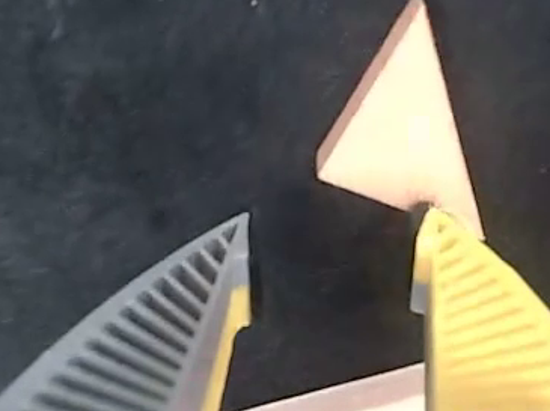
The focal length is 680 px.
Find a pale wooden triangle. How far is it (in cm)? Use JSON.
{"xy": [401, 125], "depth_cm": 11.9}
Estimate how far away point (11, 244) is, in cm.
13.7
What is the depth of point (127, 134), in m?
0.123
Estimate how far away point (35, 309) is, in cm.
14.5
